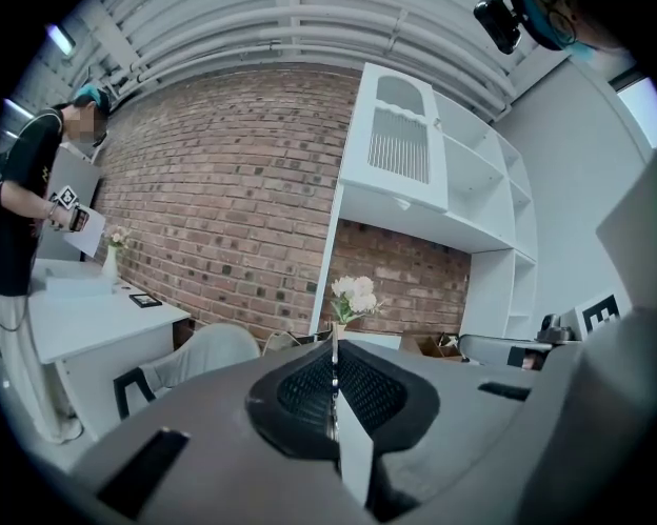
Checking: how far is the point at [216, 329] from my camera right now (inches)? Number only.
20.1
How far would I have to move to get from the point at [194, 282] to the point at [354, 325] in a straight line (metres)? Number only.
0.759
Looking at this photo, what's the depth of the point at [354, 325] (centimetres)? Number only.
65.2
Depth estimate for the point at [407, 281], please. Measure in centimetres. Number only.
67.7
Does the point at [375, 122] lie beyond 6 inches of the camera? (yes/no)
yes
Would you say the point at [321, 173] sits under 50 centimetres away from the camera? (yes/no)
no
